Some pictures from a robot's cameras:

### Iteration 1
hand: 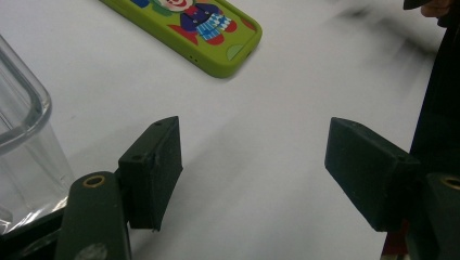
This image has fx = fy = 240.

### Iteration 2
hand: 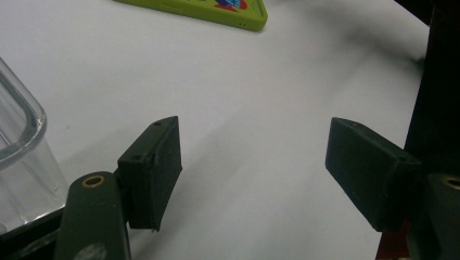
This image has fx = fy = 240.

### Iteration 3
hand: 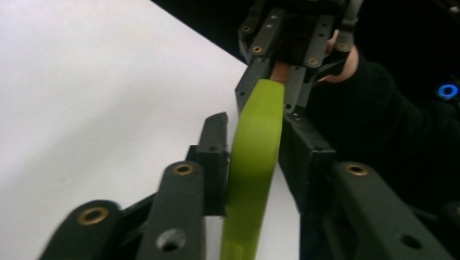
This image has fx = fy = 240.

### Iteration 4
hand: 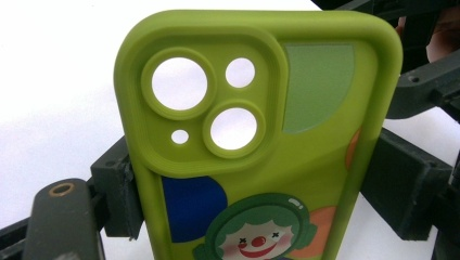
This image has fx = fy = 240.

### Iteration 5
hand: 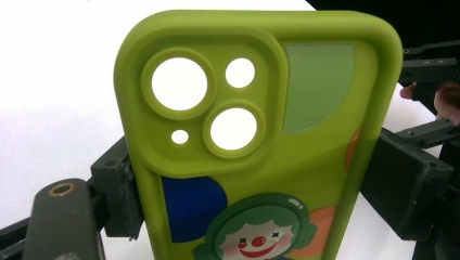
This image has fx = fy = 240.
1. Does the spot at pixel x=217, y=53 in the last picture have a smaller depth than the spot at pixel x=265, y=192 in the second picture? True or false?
true
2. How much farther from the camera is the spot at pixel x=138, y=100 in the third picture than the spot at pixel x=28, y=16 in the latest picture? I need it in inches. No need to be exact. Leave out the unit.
3
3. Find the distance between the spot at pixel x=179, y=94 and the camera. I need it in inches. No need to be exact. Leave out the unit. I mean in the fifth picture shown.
10
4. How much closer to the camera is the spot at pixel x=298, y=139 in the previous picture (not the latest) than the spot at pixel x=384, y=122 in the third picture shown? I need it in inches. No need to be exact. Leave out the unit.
9
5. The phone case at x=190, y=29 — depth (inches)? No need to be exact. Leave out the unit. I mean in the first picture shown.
7
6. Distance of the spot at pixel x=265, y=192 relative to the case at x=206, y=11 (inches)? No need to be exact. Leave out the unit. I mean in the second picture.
7
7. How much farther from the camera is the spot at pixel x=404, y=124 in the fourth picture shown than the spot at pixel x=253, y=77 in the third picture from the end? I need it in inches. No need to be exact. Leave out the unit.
8
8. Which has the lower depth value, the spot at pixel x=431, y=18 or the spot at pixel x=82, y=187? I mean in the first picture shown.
spot at pixel x=82, y=187
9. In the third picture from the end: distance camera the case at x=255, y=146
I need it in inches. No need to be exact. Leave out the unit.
3
